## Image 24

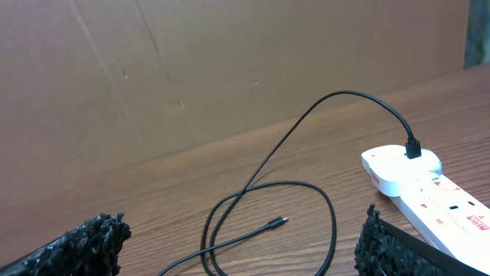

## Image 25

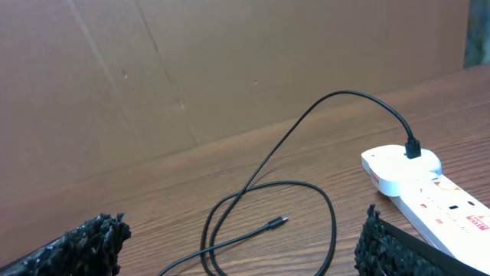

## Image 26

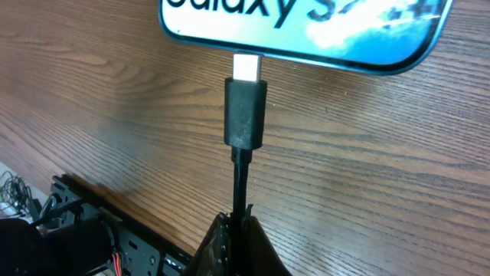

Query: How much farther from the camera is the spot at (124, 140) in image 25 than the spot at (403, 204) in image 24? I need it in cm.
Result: 38.4 cm
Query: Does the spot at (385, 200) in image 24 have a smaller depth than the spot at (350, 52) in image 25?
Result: Yes
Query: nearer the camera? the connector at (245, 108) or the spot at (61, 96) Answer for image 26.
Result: The connector at (245, 108)
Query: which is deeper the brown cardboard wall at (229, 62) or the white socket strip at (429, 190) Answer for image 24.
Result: The brown cardboard wall
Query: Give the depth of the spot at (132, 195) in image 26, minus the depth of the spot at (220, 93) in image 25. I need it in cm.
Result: -25.9 cm
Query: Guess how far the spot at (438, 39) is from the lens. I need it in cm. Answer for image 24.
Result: 55.7 cm
